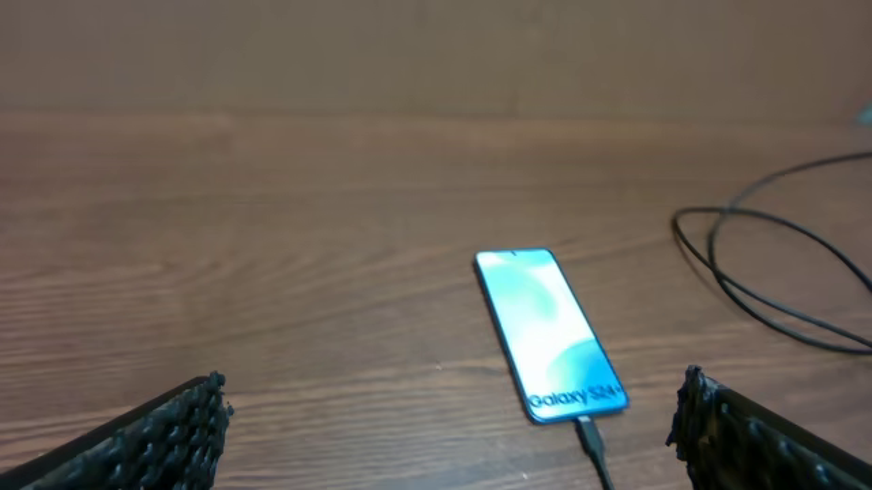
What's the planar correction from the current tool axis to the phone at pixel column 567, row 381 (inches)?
Go 3.6 in to the right and 5.9 in down.
